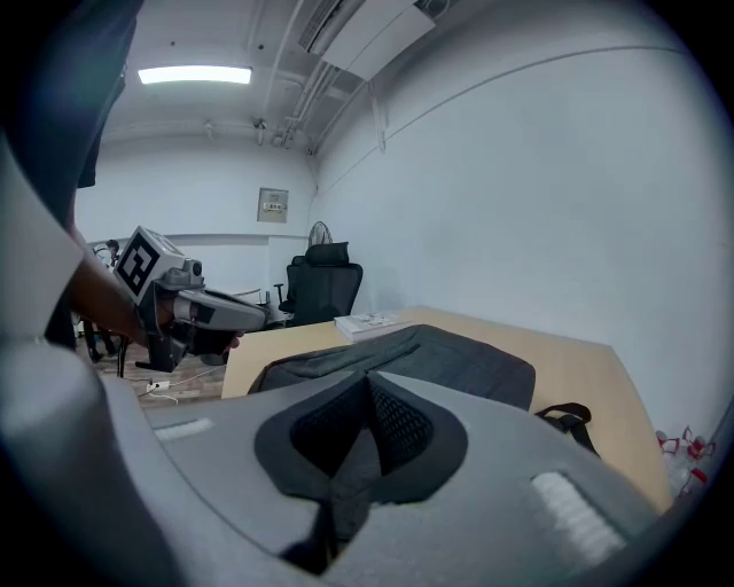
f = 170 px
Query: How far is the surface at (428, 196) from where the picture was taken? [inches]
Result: It's about 37.2 inches away.
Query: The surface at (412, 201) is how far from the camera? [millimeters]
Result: It's roughly 1047 millimeters from the lens.
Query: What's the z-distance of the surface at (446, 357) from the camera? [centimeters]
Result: It's roughly 29.9 centimeters from the lens.
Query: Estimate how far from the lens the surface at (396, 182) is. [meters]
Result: About 1.139 meters.
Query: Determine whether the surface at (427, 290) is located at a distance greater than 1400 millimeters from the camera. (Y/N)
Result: N.
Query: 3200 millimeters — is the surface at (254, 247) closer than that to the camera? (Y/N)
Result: Y.
